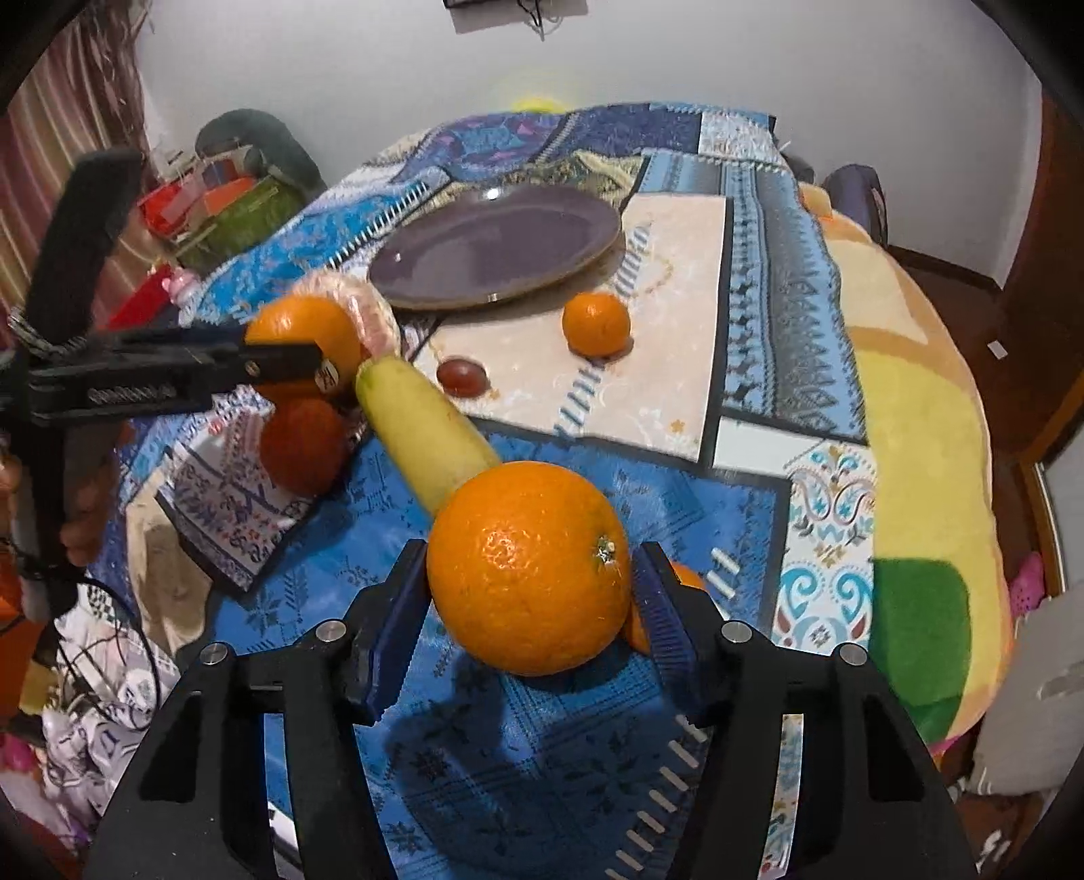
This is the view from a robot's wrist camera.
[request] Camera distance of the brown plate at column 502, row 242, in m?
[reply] Roughly 0.301 metres
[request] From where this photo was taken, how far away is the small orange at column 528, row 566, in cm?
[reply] Roughly 9.5 centimetres
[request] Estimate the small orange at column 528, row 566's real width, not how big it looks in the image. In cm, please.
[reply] Roughly 5.4 centimetres
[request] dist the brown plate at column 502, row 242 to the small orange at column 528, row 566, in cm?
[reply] Roughly 28.0 centimetres
